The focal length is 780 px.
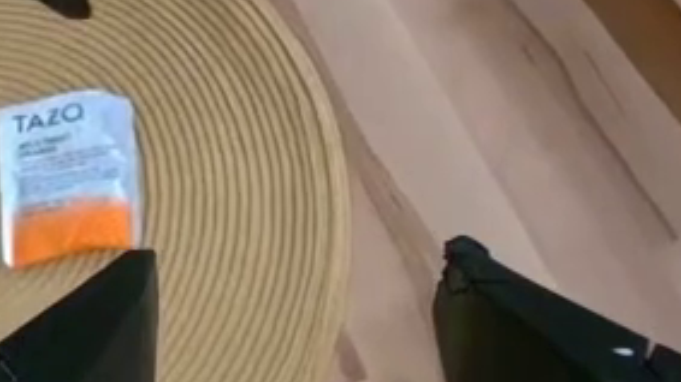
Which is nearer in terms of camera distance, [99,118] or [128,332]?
[128,332]

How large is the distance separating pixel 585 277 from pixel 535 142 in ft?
0.21

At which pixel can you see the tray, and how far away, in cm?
[674, 44], 35.1 cm

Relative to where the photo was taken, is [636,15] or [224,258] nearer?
[224,258]

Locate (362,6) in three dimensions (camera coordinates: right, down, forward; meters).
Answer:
(0.010, -0.092, 0.390)

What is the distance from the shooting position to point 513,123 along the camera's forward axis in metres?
0.37

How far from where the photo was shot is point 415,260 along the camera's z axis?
0.34m

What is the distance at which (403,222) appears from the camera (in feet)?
1.14

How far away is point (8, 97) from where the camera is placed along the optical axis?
0.36 meters

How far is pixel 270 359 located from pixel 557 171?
0.493 ft

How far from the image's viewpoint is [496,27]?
0.39 meters

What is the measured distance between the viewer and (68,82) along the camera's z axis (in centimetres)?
36.7

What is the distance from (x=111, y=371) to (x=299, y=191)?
27.2 cm

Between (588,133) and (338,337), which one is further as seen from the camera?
(588,133)

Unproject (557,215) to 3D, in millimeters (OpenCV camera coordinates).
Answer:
(91, 10, 352)

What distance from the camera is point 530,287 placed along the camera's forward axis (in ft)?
0.32

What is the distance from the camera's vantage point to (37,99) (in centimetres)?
36.3

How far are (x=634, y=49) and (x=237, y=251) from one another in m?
0.20
